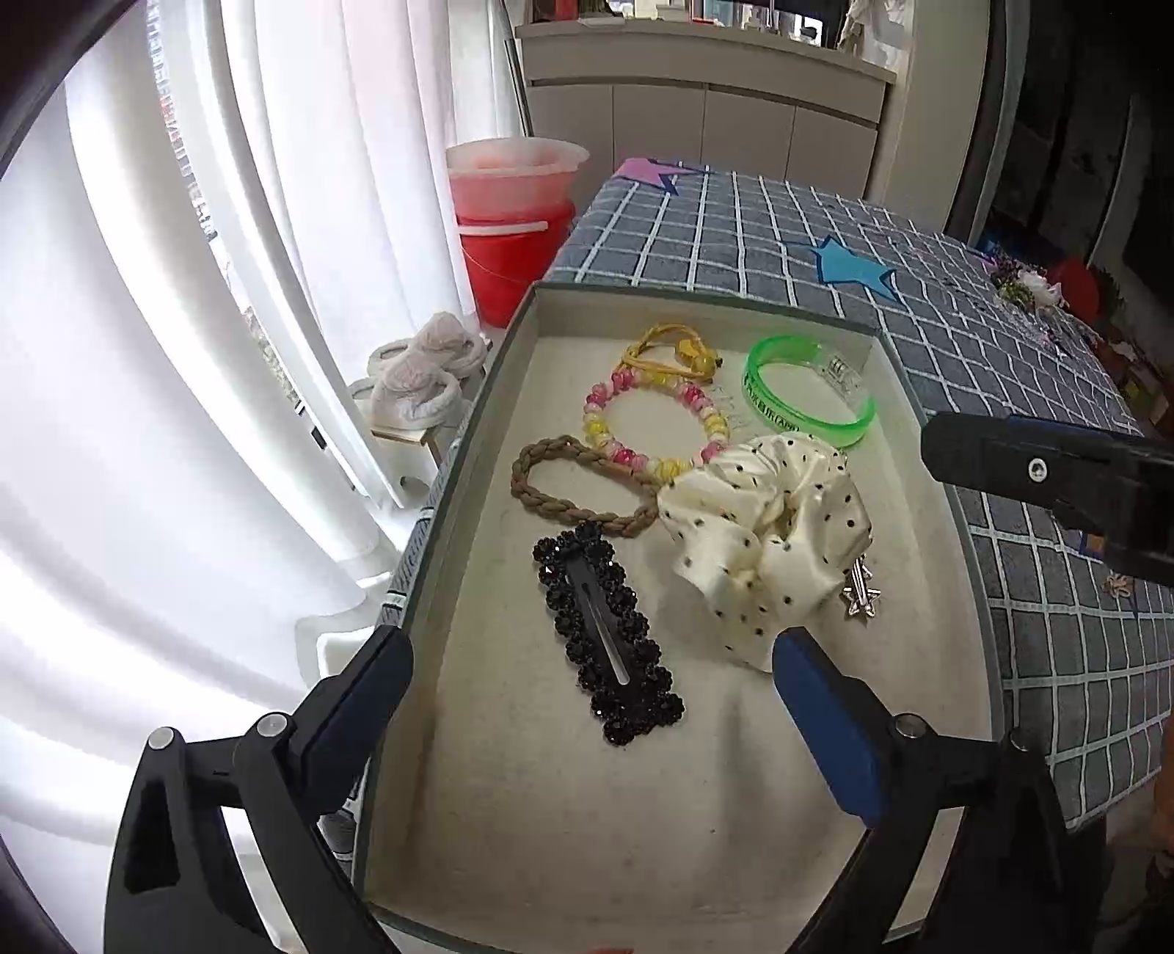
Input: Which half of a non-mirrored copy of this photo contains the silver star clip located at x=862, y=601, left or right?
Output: right
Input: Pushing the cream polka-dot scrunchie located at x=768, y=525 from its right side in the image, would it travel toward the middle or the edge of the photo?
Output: the middle
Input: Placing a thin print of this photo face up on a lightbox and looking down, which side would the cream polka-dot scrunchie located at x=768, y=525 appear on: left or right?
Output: right
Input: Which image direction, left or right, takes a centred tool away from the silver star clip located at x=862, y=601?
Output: left
